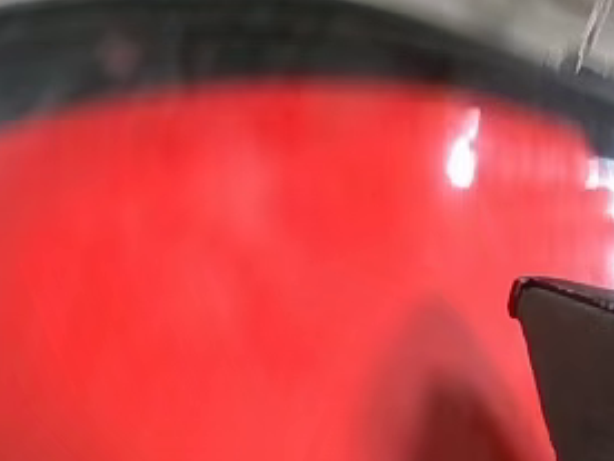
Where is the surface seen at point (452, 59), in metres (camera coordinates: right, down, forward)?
(0.022, -0.026, 0.140)

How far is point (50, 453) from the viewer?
0.313 feet

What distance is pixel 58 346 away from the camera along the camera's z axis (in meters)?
0.106

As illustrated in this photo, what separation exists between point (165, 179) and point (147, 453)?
41 mm

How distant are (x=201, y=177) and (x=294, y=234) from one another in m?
0.016

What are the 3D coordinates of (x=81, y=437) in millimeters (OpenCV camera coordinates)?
(-26, 24, 99)

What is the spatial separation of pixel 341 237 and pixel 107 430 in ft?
0.138

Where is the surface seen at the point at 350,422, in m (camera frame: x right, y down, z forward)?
(0.005, 0.023, 0.109)

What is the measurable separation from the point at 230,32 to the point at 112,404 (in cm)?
6.6

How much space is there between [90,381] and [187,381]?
0.48 inches

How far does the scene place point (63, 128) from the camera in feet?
0.413

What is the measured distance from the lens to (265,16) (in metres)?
0.143

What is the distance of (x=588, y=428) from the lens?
3.71 inches

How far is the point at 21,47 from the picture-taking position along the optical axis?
0.435 ft

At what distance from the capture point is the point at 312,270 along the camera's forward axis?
4.73 inches

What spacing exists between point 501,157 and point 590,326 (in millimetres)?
42

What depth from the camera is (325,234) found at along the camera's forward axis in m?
0.123

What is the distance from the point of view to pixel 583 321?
96 mm
